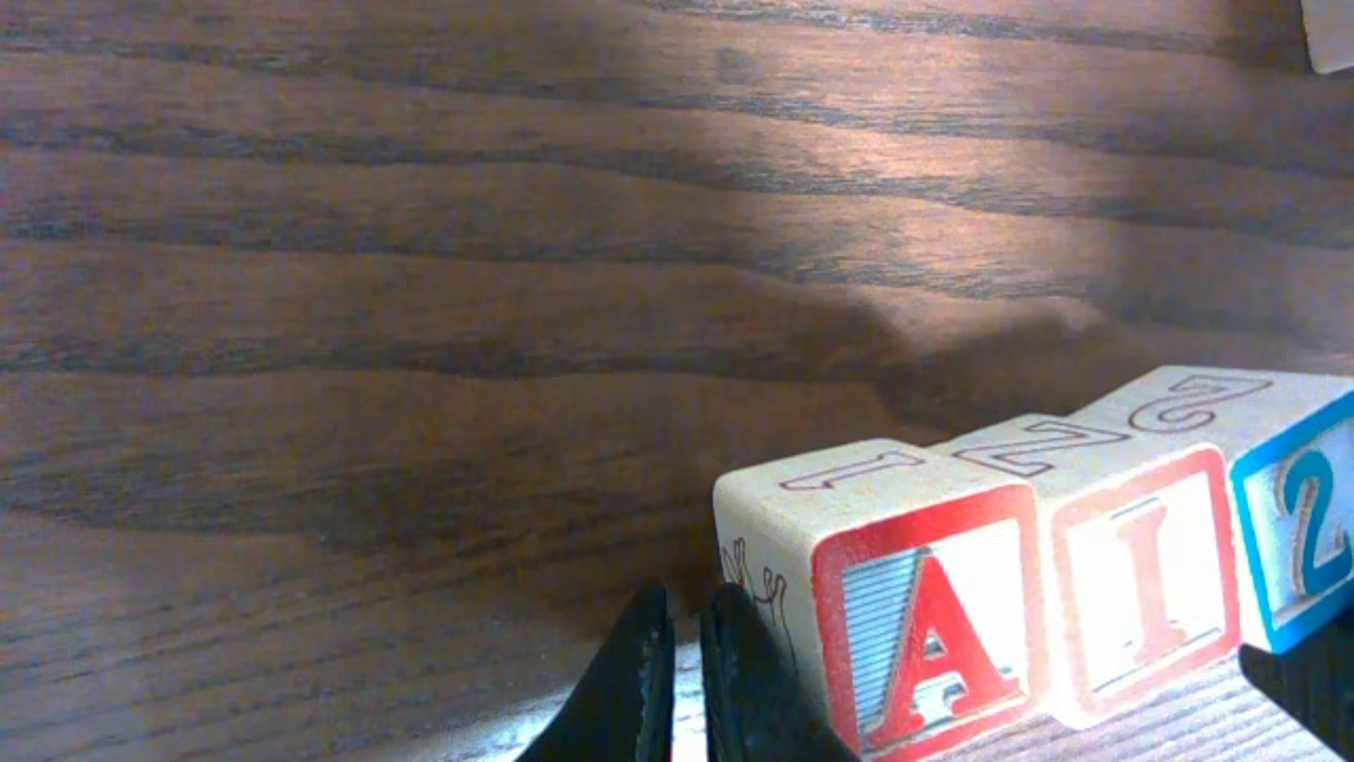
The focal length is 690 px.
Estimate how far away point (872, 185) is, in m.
0.102
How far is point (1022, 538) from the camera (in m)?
0.078
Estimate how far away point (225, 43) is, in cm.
7.6
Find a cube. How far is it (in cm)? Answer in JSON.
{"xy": [1135, 525], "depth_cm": 8.3}
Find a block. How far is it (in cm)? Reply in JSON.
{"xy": [876, 532], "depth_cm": 7.3}
